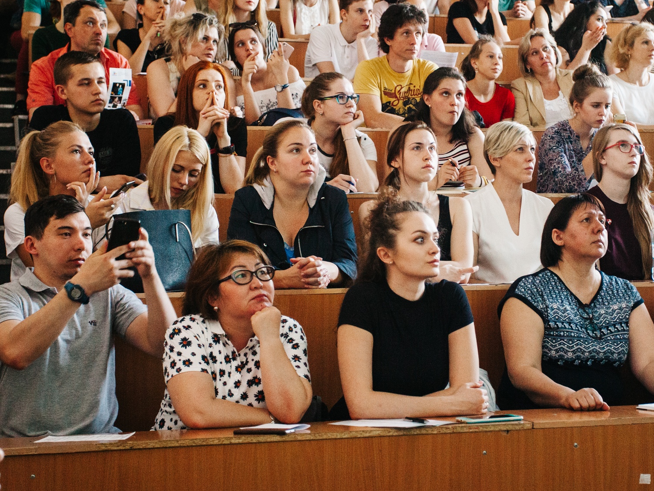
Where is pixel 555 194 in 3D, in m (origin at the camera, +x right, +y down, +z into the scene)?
(0.87, -0.19, 3.42)

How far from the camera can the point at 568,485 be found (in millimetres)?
1921

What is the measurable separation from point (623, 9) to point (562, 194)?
3458 millimetres

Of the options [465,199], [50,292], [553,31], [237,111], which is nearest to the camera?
[50,292]

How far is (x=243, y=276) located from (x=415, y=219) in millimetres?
479

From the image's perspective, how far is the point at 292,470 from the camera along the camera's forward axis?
1827 millimetres

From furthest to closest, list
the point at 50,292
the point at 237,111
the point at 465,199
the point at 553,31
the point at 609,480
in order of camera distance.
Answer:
1. the point at 553,31
2. the point at 237,111
3. the point at 465,199
4. the point at 50,292
5. the point at 609,480

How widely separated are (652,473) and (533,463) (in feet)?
0.89

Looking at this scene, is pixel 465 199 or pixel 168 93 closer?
pixel 465 199

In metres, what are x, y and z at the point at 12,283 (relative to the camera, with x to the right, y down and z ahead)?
(-0.77, 0.09, 2.30)

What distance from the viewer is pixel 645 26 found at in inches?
174

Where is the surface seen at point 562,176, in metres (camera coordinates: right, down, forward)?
(0.93, -0.27, 3.57)

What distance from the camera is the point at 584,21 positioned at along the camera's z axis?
497 cm

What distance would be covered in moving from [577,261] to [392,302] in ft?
1.98

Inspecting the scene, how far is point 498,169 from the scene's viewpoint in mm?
3192

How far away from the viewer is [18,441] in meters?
1.89

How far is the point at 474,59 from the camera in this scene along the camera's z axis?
425 cm

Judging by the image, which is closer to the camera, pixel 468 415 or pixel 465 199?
pixel 468 415

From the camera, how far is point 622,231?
3033 mm

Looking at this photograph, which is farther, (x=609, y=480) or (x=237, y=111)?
(x=237, y=111)

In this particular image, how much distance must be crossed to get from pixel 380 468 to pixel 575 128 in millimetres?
2290

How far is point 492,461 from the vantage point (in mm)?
1896

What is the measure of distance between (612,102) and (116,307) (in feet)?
9.39
